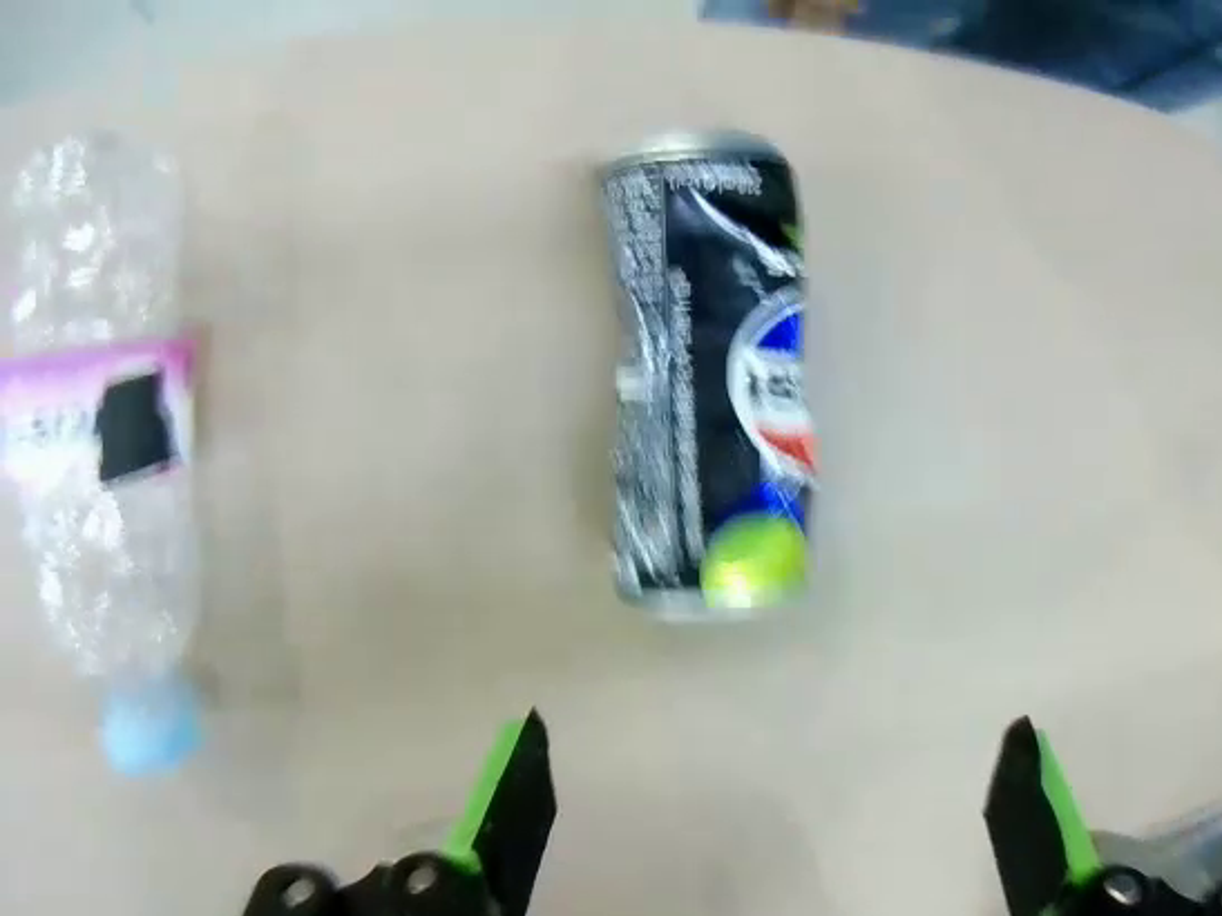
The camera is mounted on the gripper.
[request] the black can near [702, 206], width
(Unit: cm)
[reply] approximately 4.5 centimetres
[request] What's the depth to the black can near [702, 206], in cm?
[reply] approximately 17.6 centimetres
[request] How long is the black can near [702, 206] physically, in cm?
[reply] approximately 11.5 centimetres
